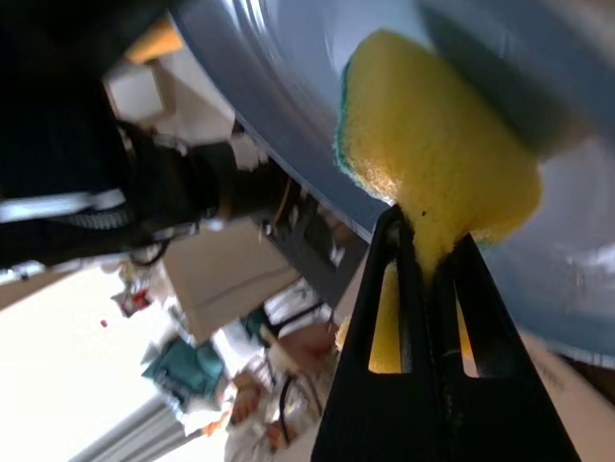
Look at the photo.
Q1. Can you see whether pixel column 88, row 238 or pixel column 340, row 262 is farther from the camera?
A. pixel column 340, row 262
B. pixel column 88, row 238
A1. A

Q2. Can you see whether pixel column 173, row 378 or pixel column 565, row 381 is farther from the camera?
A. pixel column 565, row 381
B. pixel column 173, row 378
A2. B

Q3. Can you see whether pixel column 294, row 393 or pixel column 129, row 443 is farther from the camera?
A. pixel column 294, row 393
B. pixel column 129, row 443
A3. B

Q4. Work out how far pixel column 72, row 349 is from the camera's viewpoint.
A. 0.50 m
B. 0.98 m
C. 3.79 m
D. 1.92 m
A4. C

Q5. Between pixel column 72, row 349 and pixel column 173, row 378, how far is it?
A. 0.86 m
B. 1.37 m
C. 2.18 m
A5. A

